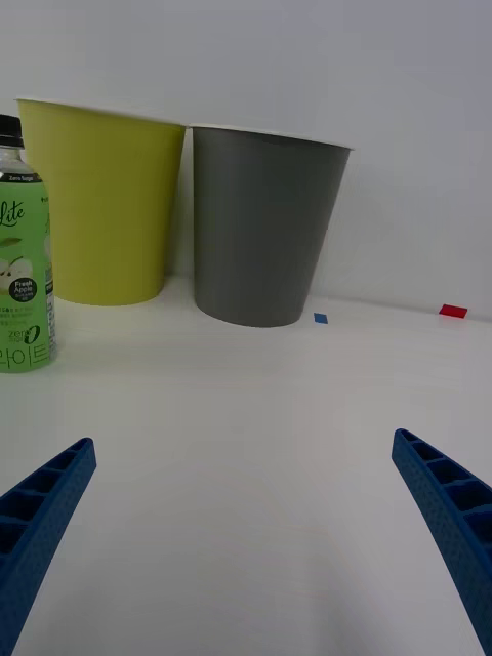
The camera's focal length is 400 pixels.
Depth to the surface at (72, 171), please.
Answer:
445 millimeters
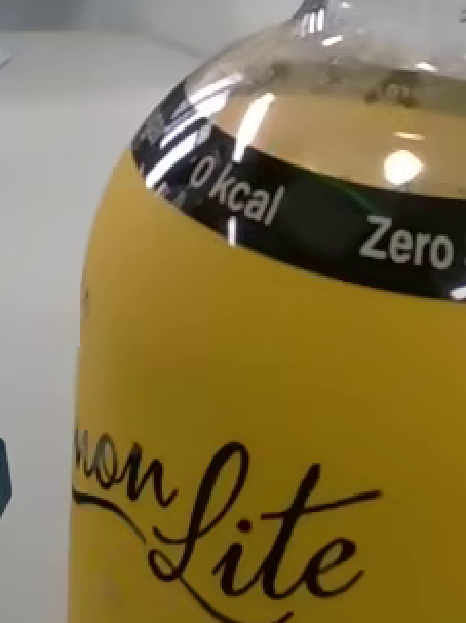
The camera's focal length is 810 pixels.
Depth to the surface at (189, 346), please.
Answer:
63 millimeters
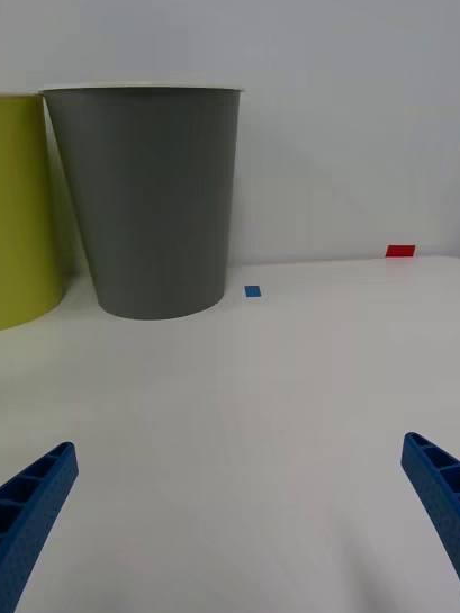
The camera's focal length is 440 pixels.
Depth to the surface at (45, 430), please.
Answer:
322 millimeters
